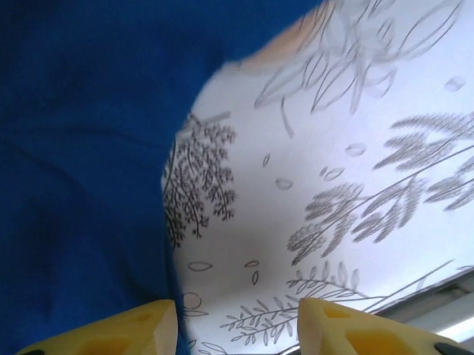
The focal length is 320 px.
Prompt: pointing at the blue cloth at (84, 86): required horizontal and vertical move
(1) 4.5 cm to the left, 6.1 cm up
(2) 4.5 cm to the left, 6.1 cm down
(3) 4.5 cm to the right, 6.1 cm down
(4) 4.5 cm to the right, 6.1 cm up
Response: (1)

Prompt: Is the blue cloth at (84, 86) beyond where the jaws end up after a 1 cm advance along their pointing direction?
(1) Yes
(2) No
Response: (1)

